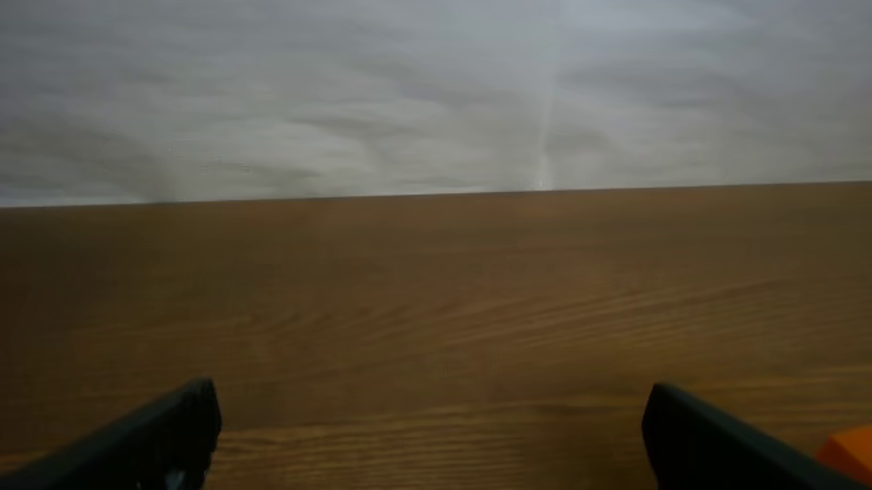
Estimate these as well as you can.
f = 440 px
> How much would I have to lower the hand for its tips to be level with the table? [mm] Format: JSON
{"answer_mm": 174}
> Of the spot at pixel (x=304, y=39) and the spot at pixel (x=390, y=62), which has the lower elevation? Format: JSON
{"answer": "spot at pixel (x=390, y=62)"}
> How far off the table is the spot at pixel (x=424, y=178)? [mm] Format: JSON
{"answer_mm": 23}
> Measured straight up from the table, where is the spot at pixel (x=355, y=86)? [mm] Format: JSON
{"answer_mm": 152}
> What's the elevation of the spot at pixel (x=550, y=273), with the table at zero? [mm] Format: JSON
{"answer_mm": 0}
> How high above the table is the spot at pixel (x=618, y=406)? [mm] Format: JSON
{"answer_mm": 0}
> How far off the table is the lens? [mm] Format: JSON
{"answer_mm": 253}
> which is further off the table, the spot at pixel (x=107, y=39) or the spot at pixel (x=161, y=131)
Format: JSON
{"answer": "spot at pixel (x=107, y=39)"}
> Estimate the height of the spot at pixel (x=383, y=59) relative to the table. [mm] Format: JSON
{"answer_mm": 185}
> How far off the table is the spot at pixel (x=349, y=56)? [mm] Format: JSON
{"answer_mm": 189}
